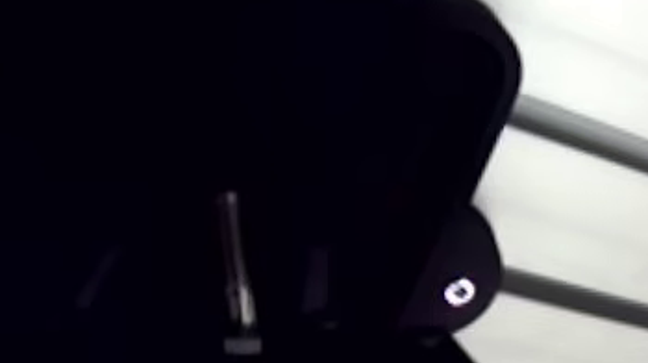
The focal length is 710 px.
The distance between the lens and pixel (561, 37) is 16.7 cm.
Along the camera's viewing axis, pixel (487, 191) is 18.8 cm out.
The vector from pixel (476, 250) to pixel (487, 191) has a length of 1.6 cm.
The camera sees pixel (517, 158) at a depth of 18.3 cm.
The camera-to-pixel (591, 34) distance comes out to 16.6 cm.
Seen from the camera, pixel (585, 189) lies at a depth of 18.7 cm.
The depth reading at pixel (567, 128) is 18.2 cm.
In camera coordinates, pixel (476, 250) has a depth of 18.7 cm.
